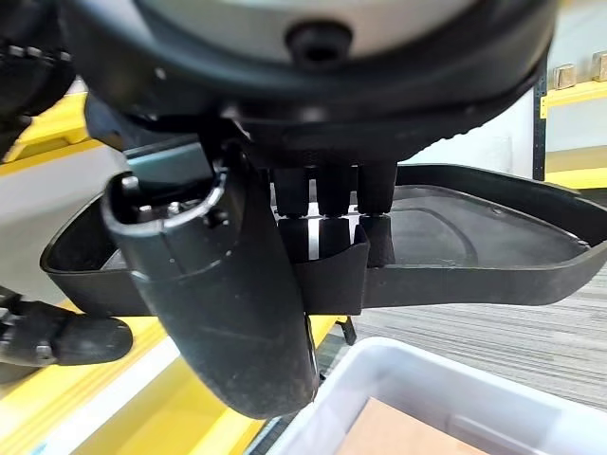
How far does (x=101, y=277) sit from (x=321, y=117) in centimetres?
12.3

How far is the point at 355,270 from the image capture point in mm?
103

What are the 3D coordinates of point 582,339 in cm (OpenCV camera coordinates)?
(82.7, 30.9, 83.9)

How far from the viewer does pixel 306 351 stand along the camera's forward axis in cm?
9.4

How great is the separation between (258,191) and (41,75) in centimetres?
11.7

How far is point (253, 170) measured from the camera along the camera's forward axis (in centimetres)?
7.2

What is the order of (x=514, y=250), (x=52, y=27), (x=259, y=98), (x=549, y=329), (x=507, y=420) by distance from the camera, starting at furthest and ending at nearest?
(x=549, y=329), (x=507, y=420), (x=514, y=250), (x=52, y=27), (x=259, y=98)

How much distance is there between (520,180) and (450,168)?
45mm

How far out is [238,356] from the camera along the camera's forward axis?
0.078 meters

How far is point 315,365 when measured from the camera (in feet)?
0.340

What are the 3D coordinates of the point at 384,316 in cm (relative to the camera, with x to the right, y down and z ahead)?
(33.4, 33.1, 117.7)

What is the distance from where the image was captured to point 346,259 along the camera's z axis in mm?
101

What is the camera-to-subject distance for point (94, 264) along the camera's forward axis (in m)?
0.164

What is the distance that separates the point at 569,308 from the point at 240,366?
4.178 feet

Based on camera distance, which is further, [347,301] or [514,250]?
[514,250]

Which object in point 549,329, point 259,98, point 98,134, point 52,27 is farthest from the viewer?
point 549,329

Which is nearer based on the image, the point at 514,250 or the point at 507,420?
the point at 514,250

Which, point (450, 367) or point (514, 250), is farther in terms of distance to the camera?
point (450, 367)

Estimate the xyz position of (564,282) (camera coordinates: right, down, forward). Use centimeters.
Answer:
(11.0, 2.0, 12.0)

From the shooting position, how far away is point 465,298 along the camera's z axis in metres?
0.119

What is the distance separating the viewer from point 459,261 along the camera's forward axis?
0.484ft

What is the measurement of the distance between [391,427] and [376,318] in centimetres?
77.6

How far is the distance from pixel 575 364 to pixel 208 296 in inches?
43.88
